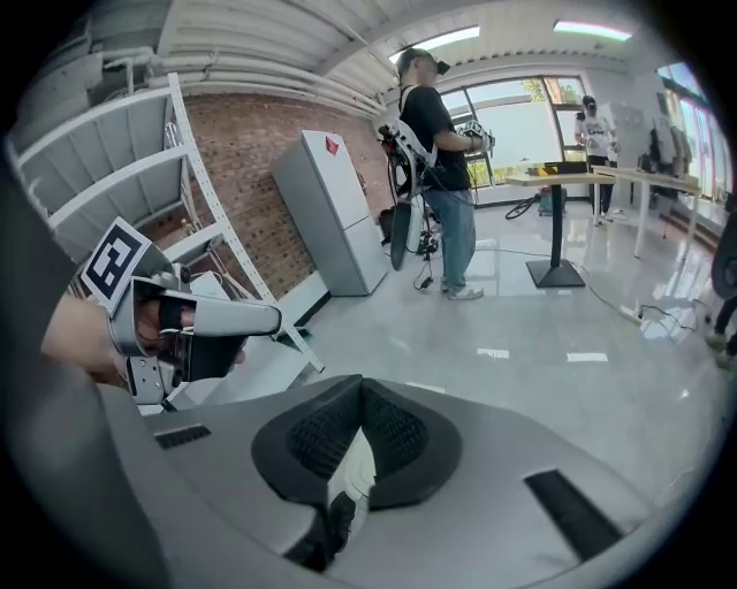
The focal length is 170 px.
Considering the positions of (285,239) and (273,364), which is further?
(285,239)

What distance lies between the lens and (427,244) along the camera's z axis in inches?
78.34

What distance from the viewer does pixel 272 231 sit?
1.453 meters

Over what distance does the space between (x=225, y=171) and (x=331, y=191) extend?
3.096 feet

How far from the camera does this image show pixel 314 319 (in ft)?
5.599

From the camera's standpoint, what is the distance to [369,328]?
50.86 inches

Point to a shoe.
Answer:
(343, 489)

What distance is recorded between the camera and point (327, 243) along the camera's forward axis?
1512 mm

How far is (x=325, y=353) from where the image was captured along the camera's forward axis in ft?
4.047

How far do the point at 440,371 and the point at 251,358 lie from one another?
131.1cm

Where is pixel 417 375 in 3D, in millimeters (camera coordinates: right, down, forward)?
(272, 424, 829)

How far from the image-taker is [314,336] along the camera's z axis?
1.458 m

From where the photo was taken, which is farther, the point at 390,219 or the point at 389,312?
the point at 390,219

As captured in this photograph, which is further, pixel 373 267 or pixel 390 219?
pixel 390 219

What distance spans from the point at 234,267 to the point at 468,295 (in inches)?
69.55

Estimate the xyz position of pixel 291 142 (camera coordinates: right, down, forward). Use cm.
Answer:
(-81.0, -169.5, 149.4)

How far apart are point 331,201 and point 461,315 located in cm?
124.3

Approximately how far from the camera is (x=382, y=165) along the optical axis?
10.169ft
